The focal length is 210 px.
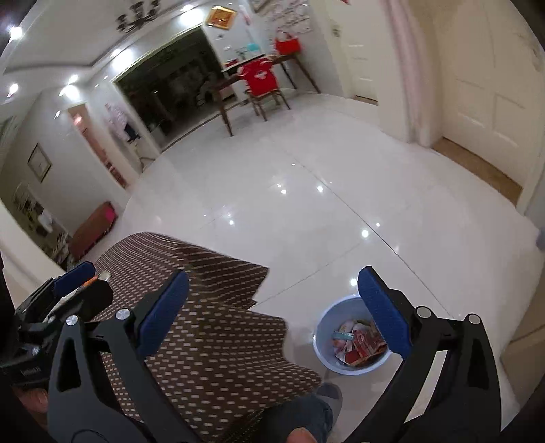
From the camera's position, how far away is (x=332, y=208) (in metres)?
1.207

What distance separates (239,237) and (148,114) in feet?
14.937

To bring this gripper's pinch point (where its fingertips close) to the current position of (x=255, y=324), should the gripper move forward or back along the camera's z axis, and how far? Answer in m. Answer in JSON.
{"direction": "forward", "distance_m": 0.126}

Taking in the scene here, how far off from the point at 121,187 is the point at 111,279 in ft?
11.571

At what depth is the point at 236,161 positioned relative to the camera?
2.136m

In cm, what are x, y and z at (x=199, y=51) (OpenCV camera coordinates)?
(-171.0, -372.0, 363.4)

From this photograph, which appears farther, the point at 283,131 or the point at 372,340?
the point at 283,131

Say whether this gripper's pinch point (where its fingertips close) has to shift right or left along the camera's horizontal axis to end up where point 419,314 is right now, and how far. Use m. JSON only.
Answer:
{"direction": "right", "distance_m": 0.060}

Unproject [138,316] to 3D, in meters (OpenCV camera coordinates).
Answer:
(-0.057, 0.044, 0.068)

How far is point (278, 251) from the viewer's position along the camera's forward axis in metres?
1.150

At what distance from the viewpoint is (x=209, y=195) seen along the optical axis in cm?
186.3

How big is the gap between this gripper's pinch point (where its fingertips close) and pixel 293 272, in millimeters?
938

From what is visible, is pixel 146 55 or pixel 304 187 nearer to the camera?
pixel 304 187

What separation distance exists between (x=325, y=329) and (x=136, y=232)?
7.509 ft

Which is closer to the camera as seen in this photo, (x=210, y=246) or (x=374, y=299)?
(x=374, y=299)

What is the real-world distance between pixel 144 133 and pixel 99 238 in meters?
2.399

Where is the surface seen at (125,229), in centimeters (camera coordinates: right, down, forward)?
(-196.1, 22.4, 229.0)

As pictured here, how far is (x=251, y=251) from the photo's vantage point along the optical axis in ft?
4.014

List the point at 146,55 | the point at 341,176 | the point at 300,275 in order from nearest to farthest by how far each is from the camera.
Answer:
the point at 300,275 < the point at 341,176 < the point at 146,55

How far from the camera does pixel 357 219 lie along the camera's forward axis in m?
1.078

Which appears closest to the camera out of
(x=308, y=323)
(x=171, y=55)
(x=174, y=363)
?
(x=174, y=363)

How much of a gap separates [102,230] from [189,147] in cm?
202.0

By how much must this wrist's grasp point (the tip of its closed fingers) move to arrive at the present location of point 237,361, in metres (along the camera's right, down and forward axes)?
(-0.042, 0.133, 0.064)

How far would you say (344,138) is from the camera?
5.460ft

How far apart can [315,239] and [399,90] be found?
1.149 meters

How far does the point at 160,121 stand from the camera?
14.239 ft

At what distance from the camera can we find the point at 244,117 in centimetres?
318.0
